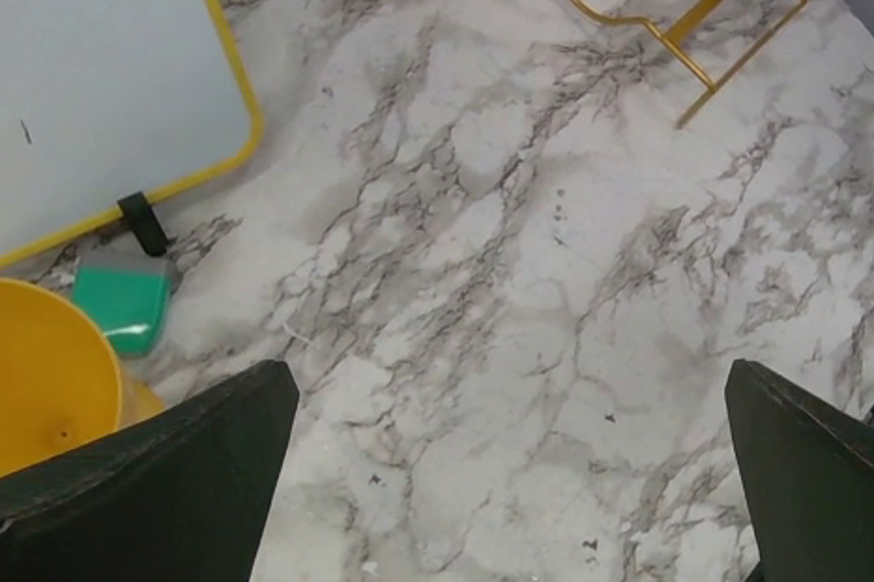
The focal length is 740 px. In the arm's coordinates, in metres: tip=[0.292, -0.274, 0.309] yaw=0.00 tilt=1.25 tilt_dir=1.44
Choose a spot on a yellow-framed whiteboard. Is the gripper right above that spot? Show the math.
Yellow-framed whiteboard: at (94, 85)
Going straight down, the gripper lands at: (343, 488)
Error right in the image ≈ -0.141 m
Error up in the image ≈ 0.173 m
Image right, in the arm's axes = (cos(yaw), sin(yaw)) = (cos(0.00), sin(0.00)) = (1.000, 0.000)
Image up, in the arm's axes = (-sin(yaw), cos(yaw)) = (0.000, 1.000)
Move = error right × image right + error up × image up = -0.141 × (1.000, 0.000) + 0.173 × (0.000, 1.000) = (-0.141, 0.173) m
New position = tip + move = (0.292, -0.274) + (-0.141, 0.173) = (0.151, -0.101) m
Distance to move = √((-0.141)² + 0.173²) = 0.223 m
Lined up (within 0.02 m)? 0.223 ≥ 0.02, so no
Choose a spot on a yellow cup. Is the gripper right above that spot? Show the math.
Yellow cup: at (36, 384)
Going straight down, the gripper lands at: (343, 488)
Error right in the image ≈ -0.136 m
Error up in the image ≈ 0.030 m
Image right, in the arm's axes = (cos(yaw), sin(yaw)) = (cos(0.00), sin(0.00)) = (1.000, 0.000)
Image up, in the arm's axes = (-sin(yaw), cos(yaw)) = (0.000, 1.000)
Move = error right × image right + error up × image up = -0.136 × (1.000, 0.000) + 0.030 × (0.000, 1.000) = (-0.136, 0.030) m
New position = tip + move = (0.292, -0.274) + (-0.136, 0.030) = (0.156, -0.244) m
Distance to move = √((-0.136)² + 0.030²) = 0.139 m
Lined up (within 0.02 m)? 0.139 ≥ 0.02, so no
